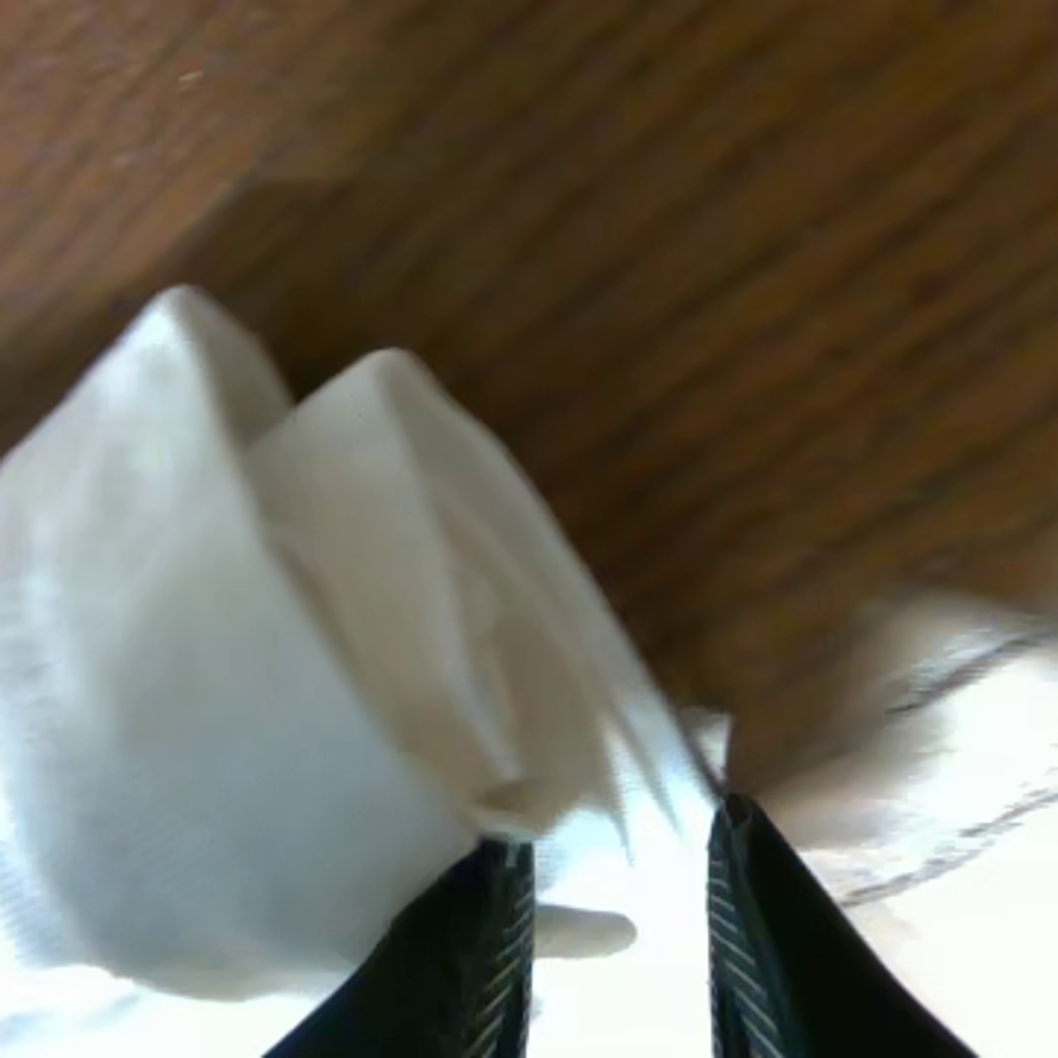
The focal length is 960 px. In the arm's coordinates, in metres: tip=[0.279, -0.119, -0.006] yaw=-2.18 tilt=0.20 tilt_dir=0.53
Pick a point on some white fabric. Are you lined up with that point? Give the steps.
White fabric: at (236, 665)
Going straight down, the gripper lands at: (618, 862)
Offset right in the image ≈ -0.026 m
Offset up in the image ≈ 0.029 m
Image right, in the arm's axes = (cos(yaw), sin(yaw)) = (cos(-2.18), sin(-2.18)) = (-0.572, -0.820)
Image up, in the arm's axes = (-sin(yaw), cos(yaw)) = (0.820, -0.572)
Move = offset right · image right + offset up · image up = -0.026 · (-0.572, -0.820) + 0.029 · (0.820, -0.572) = (0.039, 0.005) m
Goal = tip + move = (0.279, -0.119) + (0.039, 0.005) = (0.318, -0.114) m
Distance to move = √(0.039² + 0.005²) = 0.039 m
Lined up (within 0.02 m)? 0.039 ≥ 0.02, so no
